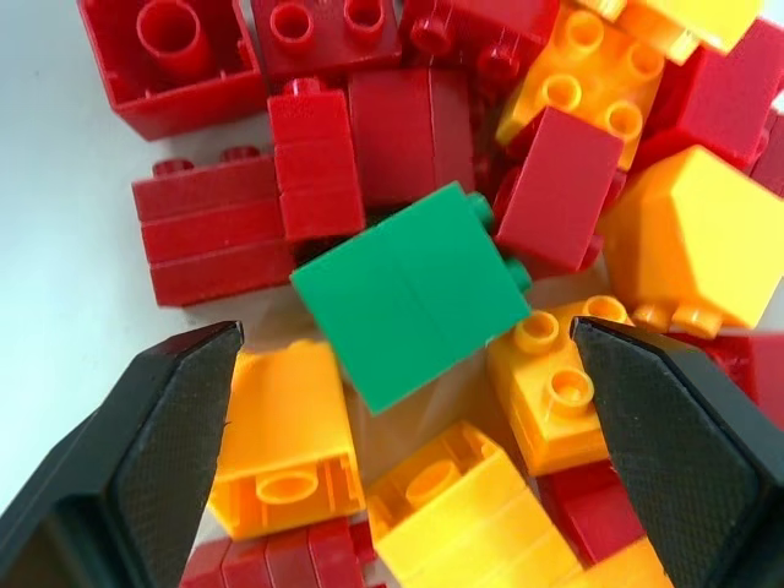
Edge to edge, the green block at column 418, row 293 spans 3.6 centimetres.
